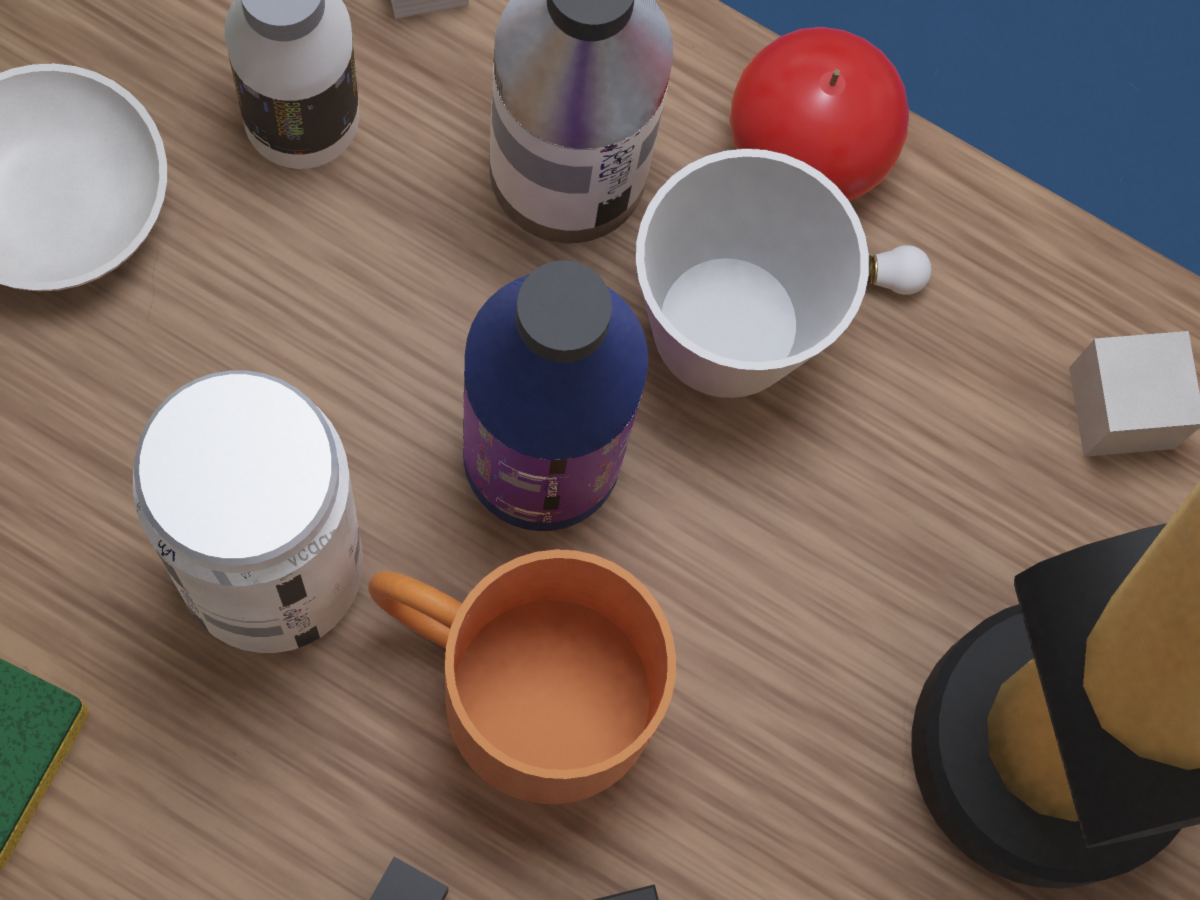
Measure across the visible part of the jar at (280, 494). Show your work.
Physical span ≈ 6.9 cm
Opposite edges: (162, 562), (346, 457)
Span in pixels = √((346 - 162)² + (562 - 457)²) = 212 px
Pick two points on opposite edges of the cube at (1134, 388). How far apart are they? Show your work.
Physical span ≈ 4.7 cm
Opposite edges: (1130, 336), (1140, 451)
Span in pixels = √((1140 - 1130)² + (451 - 336)²) = 115 px
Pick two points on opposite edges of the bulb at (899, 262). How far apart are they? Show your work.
Physical span ≈ 1.8 cm
Opposite edges: (897, 292), (901, 246)
Span in pixels = √((901 - 897)² + (292 - 246)²) = 46 px
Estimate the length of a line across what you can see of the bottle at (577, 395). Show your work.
Physical span ≈ 5.9 cm
Opposite edges: (464, 393), (640, 397)
Span in pixels = √((640 - 464)² + (397 - 393)²) = 176 px
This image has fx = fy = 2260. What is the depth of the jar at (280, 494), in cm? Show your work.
Depth = focal length × physical span / span in pixels = 2260 × 6.9 / 212 = 73.6 cm
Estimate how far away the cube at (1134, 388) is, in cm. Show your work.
Depth = focal length × physical span / span in pixels = 2260 × 4.7 / 115 = 92.4 cm
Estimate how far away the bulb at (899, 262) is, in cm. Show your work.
Depth = focal length × physical span / span in pixels = 2260 × 1.8 / 46 = 88.4 cm
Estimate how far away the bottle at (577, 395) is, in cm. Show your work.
Depth = focal length × physical span / span in pixels = 2260 × 5.9 / 176 = 75.8 cm
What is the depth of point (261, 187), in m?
0.91
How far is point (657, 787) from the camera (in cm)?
85.7
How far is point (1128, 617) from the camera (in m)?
0.59
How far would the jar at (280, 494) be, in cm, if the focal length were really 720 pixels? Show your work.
Depth = focal length × physical span / span in pixels = 720 × 6.9 / 212 = 23.4 cm
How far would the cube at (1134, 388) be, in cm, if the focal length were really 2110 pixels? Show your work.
Depth = focal length × physical span / span in pixels = 2110 × 4.7 / 115 = 86.2 cm
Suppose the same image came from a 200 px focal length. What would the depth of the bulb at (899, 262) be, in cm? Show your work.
Depth = focal length × physical span / span in pixels = 200 × 1.8 / 46 = 7.8 cm
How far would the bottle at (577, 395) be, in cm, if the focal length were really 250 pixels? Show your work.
Depth = focal length × physical span / span in pixels = 250 × 5.9 / 176 = 8.4 cm
